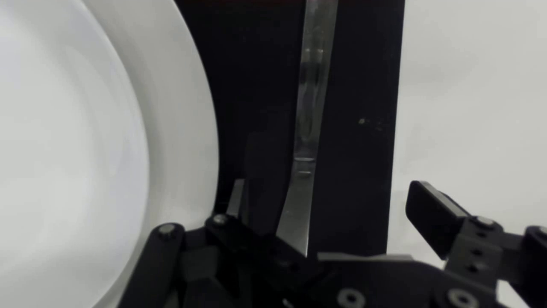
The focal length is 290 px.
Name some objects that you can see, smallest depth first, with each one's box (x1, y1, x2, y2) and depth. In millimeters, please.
- white plate: [84, 0, 219, 307]; 117 mm
- white plate: [0, 0, 149, 308]; 133 mm
- white plate: [388, 0, 547, 266]; 164 mm

